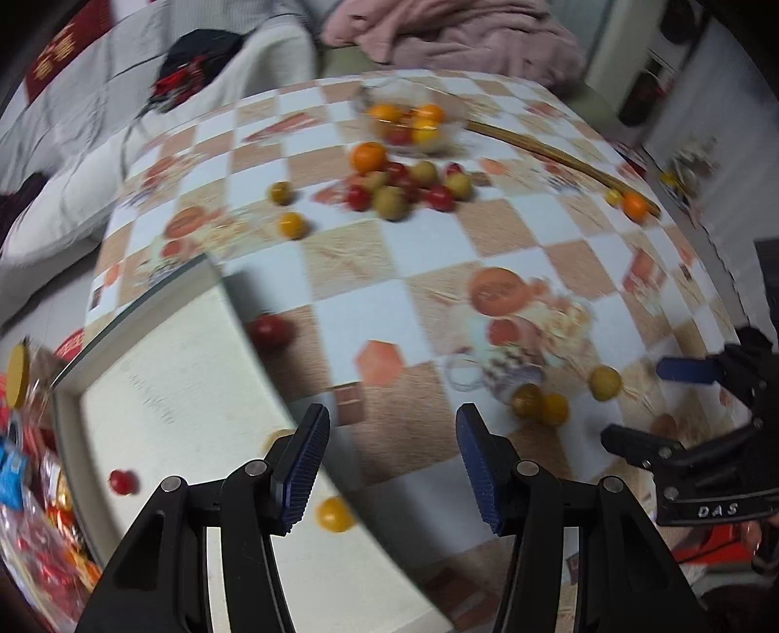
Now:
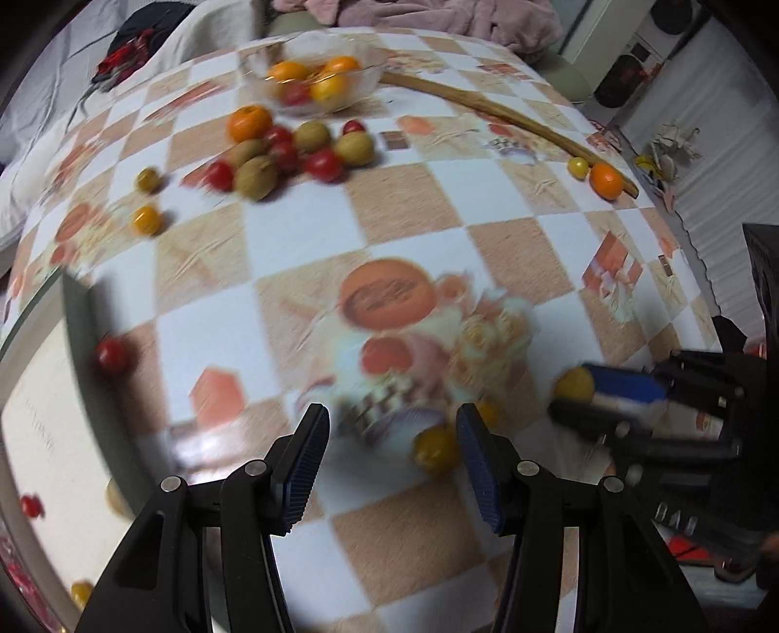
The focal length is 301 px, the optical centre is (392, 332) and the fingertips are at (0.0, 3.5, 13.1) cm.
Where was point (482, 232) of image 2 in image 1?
[552, 250]
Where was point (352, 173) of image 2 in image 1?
[458, 203]
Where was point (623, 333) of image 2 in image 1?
[654, 323]
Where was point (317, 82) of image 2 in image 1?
[415, 126]
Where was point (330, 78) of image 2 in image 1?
[430, 126]
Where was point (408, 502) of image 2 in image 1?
[524, 437]
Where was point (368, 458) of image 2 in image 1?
[497, 403]
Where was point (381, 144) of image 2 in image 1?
[473, 182]
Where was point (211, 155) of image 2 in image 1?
[335, 178]
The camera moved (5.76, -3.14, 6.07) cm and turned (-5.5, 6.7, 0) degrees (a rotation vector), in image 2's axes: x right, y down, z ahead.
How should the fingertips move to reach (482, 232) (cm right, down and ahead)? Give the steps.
Match in image 1: (552, 250)
Lens distortion: too large to triangulate
Estimated depth ≈ 18.3 cm
Right of the camera ≈ 5.9 cm
Down from the camera ≈ -6.6 cm
From the fingertips = (right, down, depth) − fingertips = (5.9, -6.6, 18.3) − (0.0, 3.5, 13.1) = (5.9, -10.1, 5.2) cm
Between the fingers? no
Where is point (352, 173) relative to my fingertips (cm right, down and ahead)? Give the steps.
Match in image 1: (458, 203)
Lens distortion: too large to triangulate
Estimated depth ≈ 18.2 cm
Right of the camera ≈ -2.7 cm
Down from the camera ≈ -10.8 cm
From the fingertips = (right, down, depth) − fingertips = (-2.7, -10.8, 18.2) − (0.0, 3.5, 13.1) = (-2.7, -14.3, 5.1) cm
Between the fingers? no
